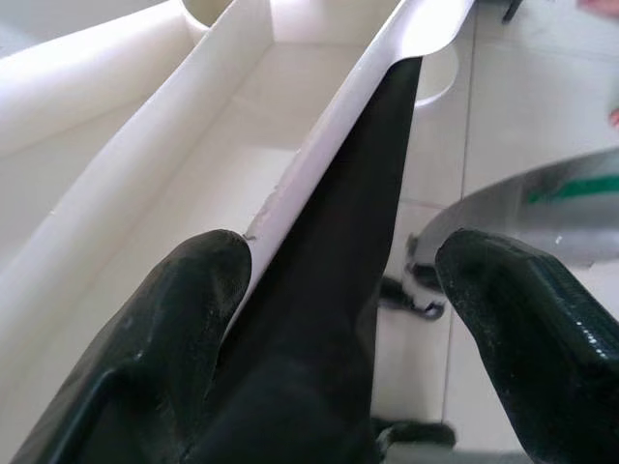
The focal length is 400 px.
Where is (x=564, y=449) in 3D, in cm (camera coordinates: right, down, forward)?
(3.9, 3.4, 6.1)

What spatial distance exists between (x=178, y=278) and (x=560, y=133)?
102.1 cm

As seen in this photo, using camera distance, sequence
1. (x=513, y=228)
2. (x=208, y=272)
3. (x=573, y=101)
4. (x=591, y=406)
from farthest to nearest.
(x=573, y=101), (x=513, y=228), (x=208, y=272), (x=591, y=406)

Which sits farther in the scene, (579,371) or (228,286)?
(228,286)

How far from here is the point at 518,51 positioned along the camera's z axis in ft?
3.066

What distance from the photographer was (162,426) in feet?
0.201

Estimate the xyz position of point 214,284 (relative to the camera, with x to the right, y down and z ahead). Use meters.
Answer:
(-0.020, 0.010, 0.079)

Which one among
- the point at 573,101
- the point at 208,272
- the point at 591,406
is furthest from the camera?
the point at 573,101

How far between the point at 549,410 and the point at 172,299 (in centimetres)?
6.4

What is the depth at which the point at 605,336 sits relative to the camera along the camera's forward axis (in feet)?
0.188

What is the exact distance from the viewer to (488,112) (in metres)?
0.892

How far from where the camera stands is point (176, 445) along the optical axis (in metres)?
0.065

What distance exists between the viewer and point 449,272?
3.87 inches

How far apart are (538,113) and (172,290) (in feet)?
3.365

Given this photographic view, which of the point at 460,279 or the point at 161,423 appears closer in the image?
the point at 161,423

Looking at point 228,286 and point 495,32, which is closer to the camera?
point 228,286

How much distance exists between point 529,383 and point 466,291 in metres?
0.026

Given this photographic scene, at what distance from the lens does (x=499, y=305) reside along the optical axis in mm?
76

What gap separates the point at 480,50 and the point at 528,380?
3.432 ft

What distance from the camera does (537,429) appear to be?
0.066m

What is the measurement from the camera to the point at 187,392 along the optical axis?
0.066 meters

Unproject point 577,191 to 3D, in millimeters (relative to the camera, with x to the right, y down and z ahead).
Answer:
(192, -30, 284)
